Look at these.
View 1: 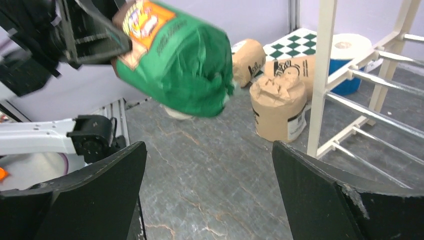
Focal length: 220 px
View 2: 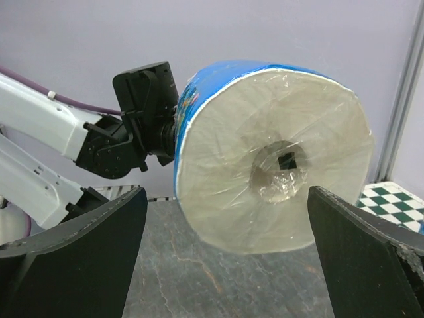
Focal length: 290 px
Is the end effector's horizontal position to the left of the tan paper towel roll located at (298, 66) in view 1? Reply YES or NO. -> YES
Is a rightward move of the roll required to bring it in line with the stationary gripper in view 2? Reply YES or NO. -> NO
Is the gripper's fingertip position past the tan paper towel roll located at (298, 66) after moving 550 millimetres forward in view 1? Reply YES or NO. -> YES
